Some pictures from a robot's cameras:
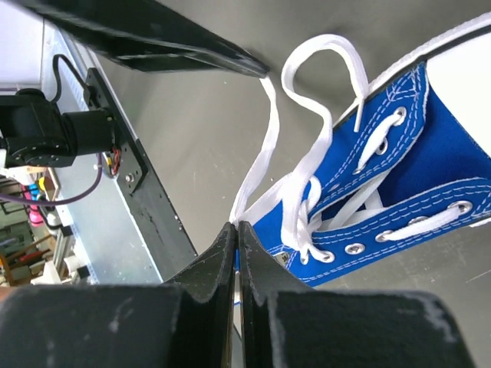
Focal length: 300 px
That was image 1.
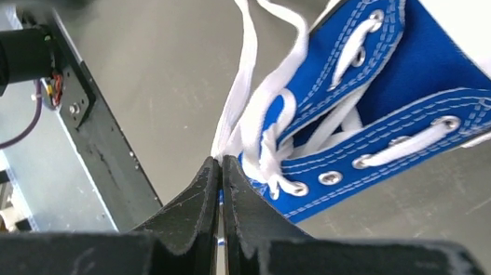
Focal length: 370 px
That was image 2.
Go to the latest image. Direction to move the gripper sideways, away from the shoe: left.
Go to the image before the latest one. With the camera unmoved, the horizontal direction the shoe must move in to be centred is left.
